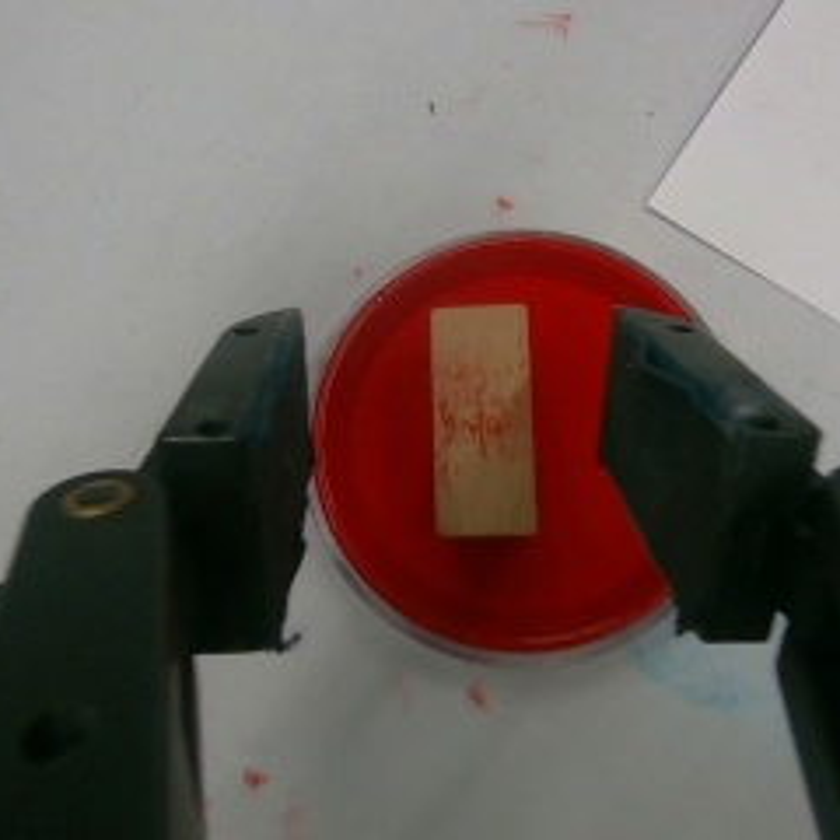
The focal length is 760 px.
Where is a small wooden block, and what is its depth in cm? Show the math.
Pixel: (481, 421)
Edge pixels: (479, 307), (486, 538)
Apparent size = √((486 - 479)² + (538 - 307)²) = 231 px
Real size ≈ 3.6 cm
Depth = focal length × real size / apparent size = 760 × 3.6 / 231 = 11.8 cm
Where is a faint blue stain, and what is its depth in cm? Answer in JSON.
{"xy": [705, 673], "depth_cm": 14.1}
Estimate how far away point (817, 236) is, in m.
0.15
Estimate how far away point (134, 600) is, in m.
0.06
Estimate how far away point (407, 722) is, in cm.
14.4
